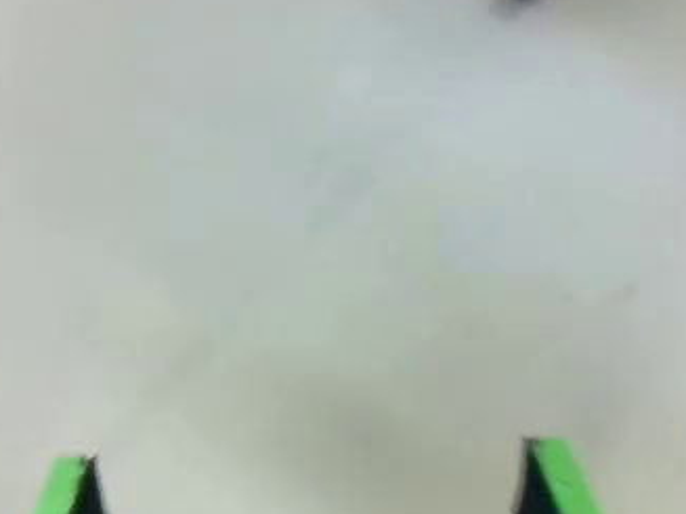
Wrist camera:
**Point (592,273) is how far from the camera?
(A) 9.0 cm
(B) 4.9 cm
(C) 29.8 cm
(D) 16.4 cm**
C

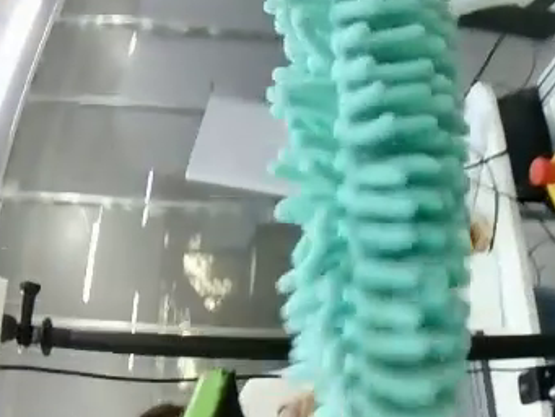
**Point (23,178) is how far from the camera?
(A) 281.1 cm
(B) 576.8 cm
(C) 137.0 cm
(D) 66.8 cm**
A

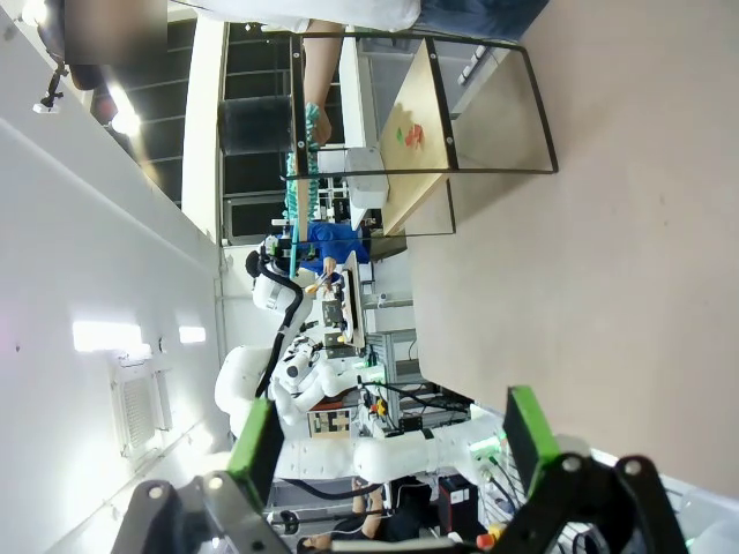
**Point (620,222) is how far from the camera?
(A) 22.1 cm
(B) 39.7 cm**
B

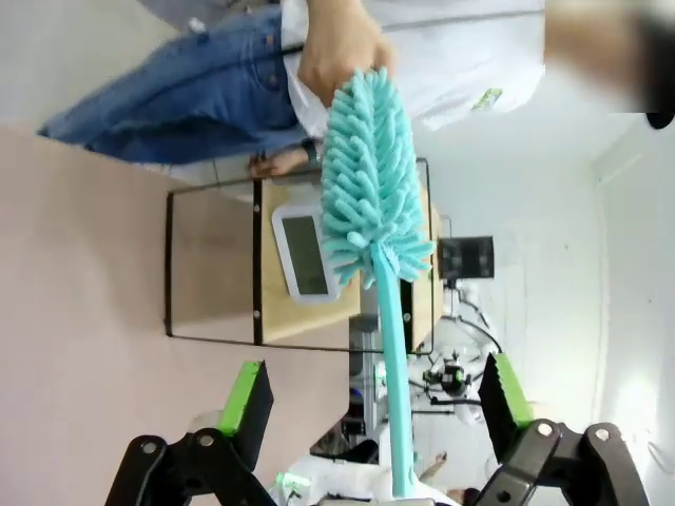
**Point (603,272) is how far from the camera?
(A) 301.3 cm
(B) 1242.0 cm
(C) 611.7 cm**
A

